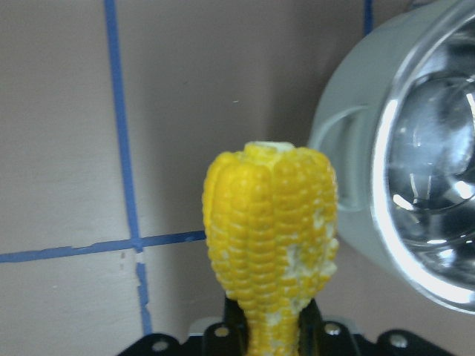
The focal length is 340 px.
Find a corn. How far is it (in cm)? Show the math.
Position in the image: (269, 194)
Edges: (208, 250), (337, 246)
Apparent size = √((337 − 208)² + (250 − 246)²) = 129 px
Physical size ≈ 4.8 cm
Depth = focal length × physical size ÷ apparent size = 340 × 4.8 ÷ 129 = 12.7 cm
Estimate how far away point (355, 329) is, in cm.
11.8
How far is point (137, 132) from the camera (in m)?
0.329
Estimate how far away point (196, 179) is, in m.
0.343
